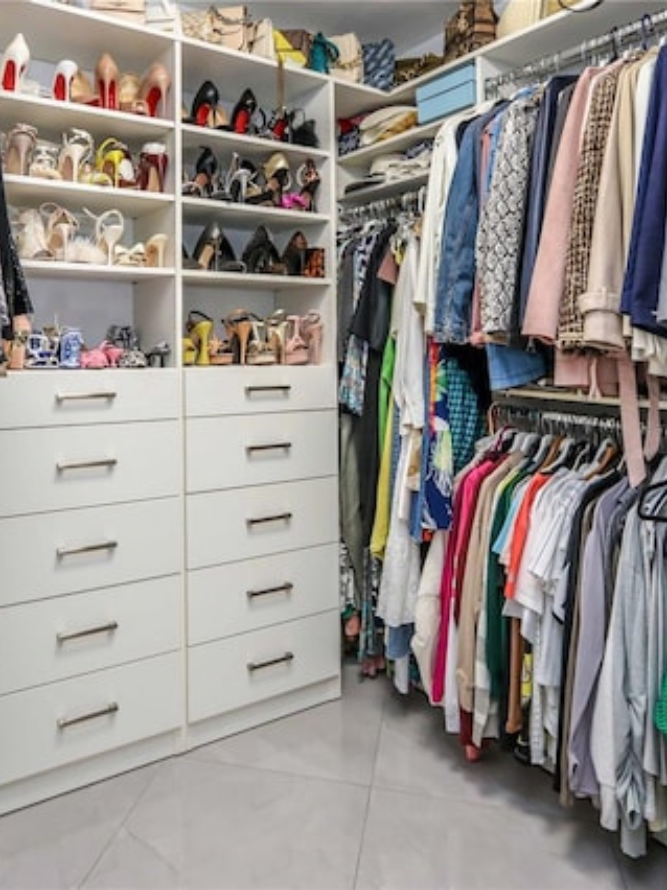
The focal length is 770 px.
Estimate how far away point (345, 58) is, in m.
2.637
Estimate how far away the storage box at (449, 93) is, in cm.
234.4
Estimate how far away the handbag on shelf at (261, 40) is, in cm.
240.8
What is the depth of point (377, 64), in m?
2.738
